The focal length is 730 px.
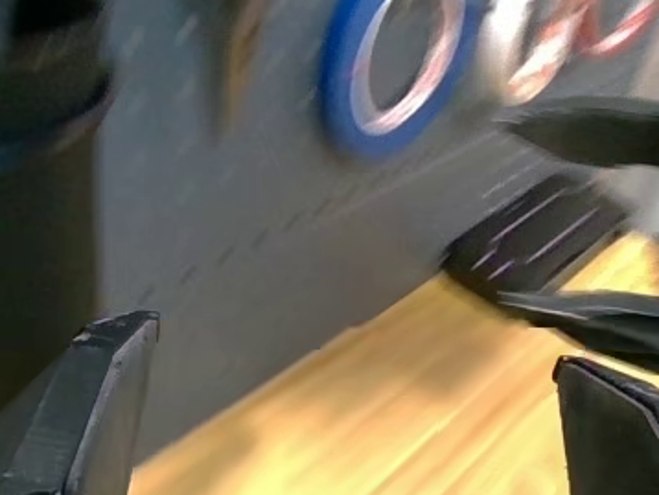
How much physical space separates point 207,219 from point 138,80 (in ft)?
0.268

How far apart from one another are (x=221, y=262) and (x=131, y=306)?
0.055 meters

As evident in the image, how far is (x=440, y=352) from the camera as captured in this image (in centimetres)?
53.0

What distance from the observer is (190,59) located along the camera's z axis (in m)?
0.299

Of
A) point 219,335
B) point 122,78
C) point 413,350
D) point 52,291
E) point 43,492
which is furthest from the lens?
point 413,350

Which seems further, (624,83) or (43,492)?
(624,83)

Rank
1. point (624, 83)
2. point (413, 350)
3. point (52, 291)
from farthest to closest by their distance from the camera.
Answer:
point (624, 83)
point (413, 350)
point (52, 291)

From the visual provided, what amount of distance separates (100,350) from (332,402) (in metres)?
0.395

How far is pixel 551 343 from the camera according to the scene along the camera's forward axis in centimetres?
54.4

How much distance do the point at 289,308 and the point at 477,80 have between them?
7.59 inches

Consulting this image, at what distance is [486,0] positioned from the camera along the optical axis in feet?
1.458

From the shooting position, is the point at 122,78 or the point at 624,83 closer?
the point at 122,78

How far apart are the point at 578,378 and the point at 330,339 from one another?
1.263 ft

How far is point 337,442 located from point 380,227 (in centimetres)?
14.3

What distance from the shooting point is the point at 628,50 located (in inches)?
27.45

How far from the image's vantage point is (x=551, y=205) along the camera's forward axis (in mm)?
625

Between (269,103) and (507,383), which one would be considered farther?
(507,383)

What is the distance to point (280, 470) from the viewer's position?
0.440 metres

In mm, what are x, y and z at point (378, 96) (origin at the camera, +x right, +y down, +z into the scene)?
(25, -79, 396)

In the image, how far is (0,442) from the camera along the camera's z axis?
0.084 m

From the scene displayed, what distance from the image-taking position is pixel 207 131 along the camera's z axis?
321mm

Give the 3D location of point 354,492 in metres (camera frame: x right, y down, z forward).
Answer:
(0.014, 0.149, 0.428)

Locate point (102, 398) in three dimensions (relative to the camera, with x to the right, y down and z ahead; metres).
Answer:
(-0.030, 0.020, 0.095)
